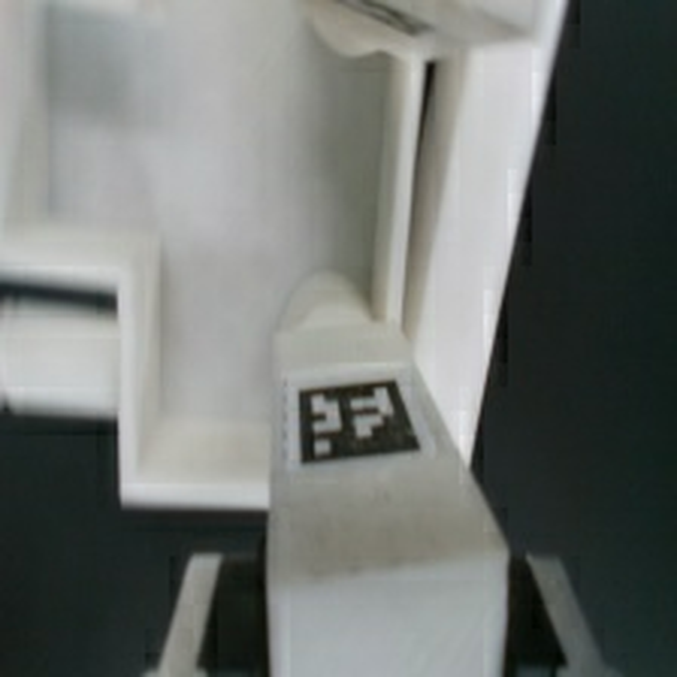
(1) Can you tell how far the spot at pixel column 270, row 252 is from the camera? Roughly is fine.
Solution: 15 centimeters
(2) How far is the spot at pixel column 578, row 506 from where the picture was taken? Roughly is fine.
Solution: 17 centimeters
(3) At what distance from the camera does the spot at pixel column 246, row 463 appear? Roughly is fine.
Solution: 13 centimeters
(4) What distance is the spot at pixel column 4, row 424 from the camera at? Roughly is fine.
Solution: 15 centimeters
